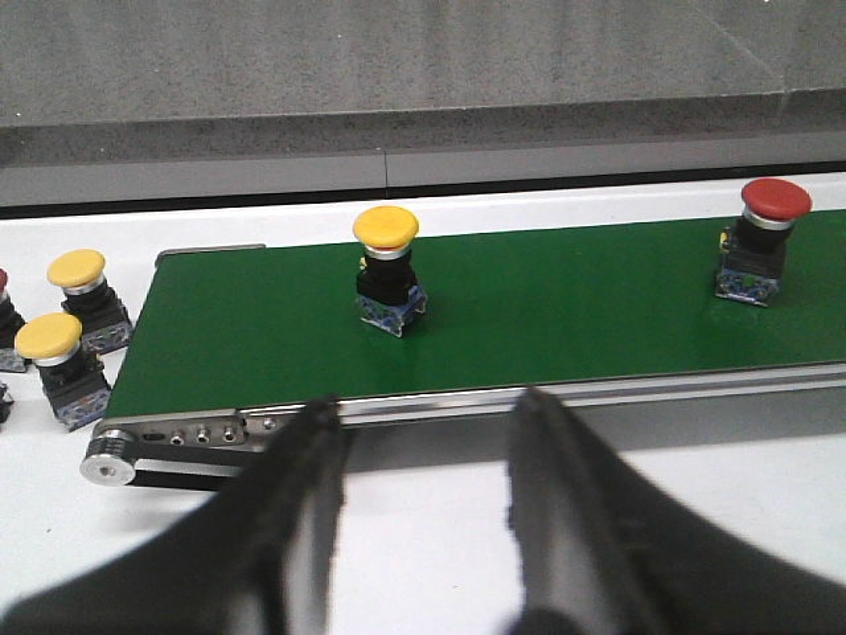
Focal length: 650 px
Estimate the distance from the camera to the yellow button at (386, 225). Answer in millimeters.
Roughly 375mm
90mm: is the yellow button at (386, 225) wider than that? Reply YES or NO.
NO
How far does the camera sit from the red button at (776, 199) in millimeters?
Roughly 388mm
